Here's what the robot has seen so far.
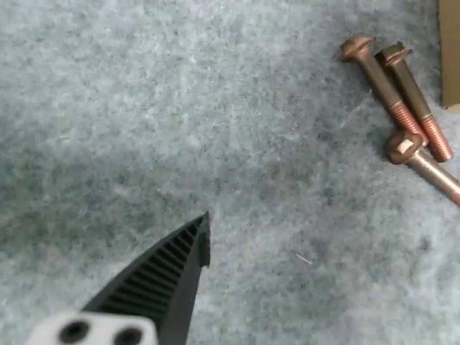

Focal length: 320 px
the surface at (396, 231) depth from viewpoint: 17.7 centimeters.
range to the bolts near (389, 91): 18.5 centimeters.
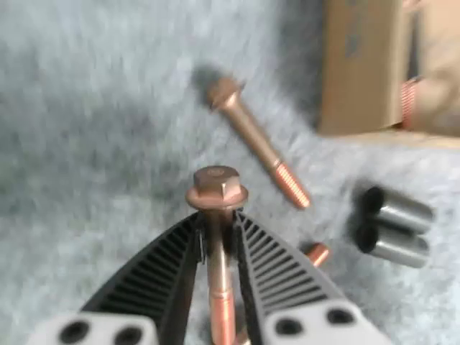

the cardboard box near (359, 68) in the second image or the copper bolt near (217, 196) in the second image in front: The copper bolt.
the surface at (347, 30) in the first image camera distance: 19.8 centimeters.
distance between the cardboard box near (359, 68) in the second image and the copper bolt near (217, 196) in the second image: 8.6 centimeters.
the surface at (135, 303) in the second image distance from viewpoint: 8.2 centimeters.
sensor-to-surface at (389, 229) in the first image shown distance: 17.7 centimeters.
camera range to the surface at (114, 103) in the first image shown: 15.8 centimeters.
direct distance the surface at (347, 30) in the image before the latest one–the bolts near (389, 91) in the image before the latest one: 4.6 centimeters.
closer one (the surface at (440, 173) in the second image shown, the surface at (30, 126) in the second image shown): The surface at (30, 126) in the second image shown.
